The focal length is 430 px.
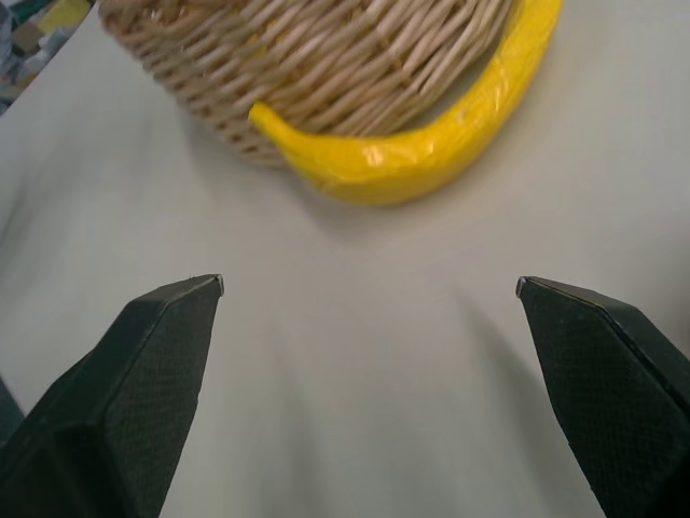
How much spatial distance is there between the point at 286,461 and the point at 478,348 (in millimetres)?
80

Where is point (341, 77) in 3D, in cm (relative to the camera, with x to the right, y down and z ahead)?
(0.1, -7.6, 17.8)

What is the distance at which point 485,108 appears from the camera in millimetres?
164

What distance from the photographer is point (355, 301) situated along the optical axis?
6.89 inches

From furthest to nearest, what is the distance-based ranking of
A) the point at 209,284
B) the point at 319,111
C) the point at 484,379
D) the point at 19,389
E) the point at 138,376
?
the point at 19,389
the point at 319,111
the point at 484,379
the point at 209,284
the point at 138,376

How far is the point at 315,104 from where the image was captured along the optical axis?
18.3 centimetres

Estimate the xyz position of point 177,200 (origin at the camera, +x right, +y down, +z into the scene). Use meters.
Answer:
(-0.107, -0.038, 0.280)

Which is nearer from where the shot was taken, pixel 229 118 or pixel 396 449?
pixel 396 449

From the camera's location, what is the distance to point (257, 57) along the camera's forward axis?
0.17 meters

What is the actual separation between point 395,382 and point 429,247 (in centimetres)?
5.4

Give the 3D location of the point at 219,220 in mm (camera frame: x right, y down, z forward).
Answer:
(-69, -22, 246)

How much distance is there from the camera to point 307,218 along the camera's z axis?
0.694 ft

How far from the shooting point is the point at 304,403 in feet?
0.53

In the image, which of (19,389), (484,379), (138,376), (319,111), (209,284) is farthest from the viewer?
(19,389)

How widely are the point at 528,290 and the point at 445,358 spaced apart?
0.177 feet

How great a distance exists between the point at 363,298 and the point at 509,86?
101 mm

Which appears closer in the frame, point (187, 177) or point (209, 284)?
point (209, 284)

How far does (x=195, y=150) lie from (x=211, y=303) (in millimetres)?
231

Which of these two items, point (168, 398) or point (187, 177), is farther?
point (187, 177)

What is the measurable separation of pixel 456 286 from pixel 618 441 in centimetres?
9.2

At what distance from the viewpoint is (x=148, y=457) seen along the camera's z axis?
0.207ft

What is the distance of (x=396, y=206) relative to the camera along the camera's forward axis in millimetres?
187

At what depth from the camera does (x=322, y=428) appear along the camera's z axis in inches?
6.06
